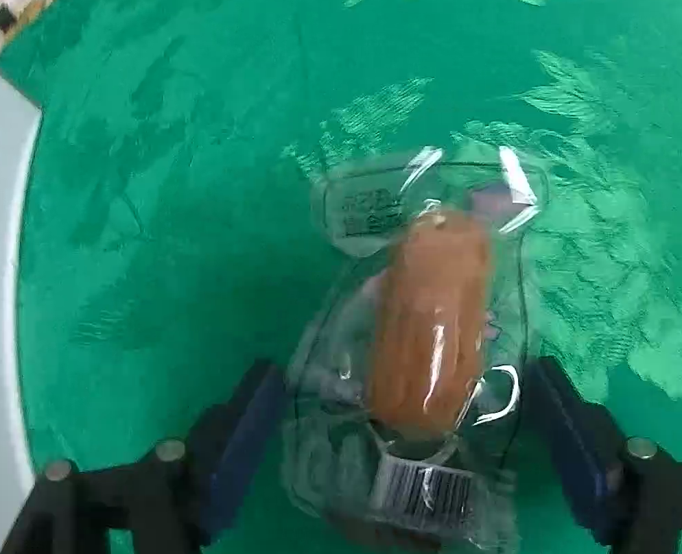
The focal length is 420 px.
1. Is the point at (266, 141) nearer the camera than the point at (602, 136), or is it the reverse?
A: the point at (602, 136)
B: the point at (266, 141)
A
2. From where the camera sits, does the green cloth seen at (191, 193) lie nearer than the point at (604, 450)?
A: No
B: Yes
A
3. what is distance of the point at (647, 219) to the camera
A: 276 mm
B: 179 mm
C: 116 mm
D: 75 mm
C
4. From this vantage point, how far off is the point at (291, 499)?
A: 126 mm
B: 483 mm
C: 309 mm
D: 198 mm
A
5. distance from camera to the point at (370, 393)?
A: 226 mm
B: 155 mm
C: 106 mm
D: 73 mm
C
